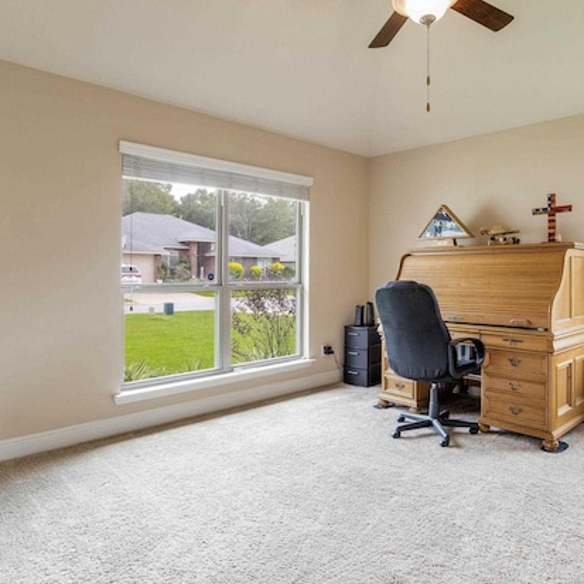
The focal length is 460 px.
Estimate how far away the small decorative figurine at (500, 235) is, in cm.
385.5
